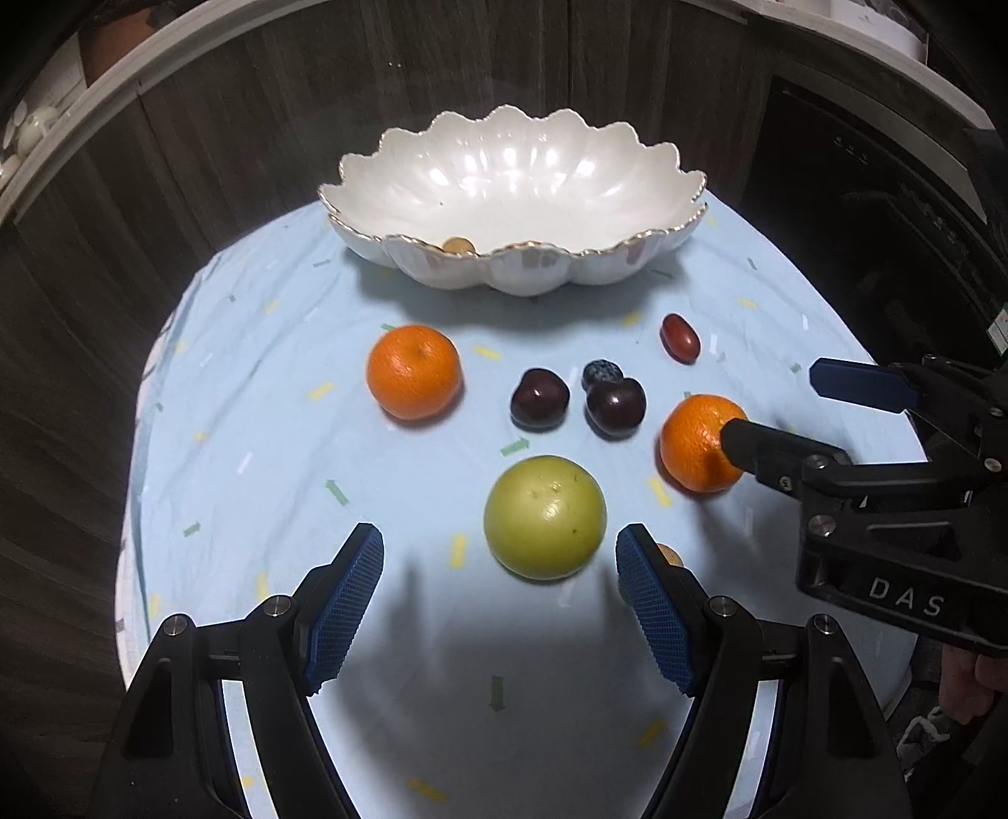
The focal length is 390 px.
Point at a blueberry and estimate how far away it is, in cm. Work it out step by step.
Location: (601, 372)
Opposite edges: (581, 381), (618, 366)
Span in pixels = √((618 − 581)² + (381 − 366)²) = 40 px
Real span ≈ 2.1 cm
Depth = focal length × real span ÷ span in pixels = 390 × 2.1 ÷ 40 = 20.5 cm
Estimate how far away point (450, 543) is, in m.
0.163
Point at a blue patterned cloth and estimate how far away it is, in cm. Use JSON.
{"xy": [252, 378], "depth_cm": 21.6}
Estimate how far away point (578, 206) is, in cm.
29.2
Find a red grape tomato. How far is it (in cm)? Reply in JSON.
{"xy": [681, 339], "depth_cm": 19.9}
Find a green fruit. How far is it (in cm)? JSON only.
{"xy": [544, 516], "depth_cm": 12.8}
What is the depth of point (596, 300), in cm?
23.4
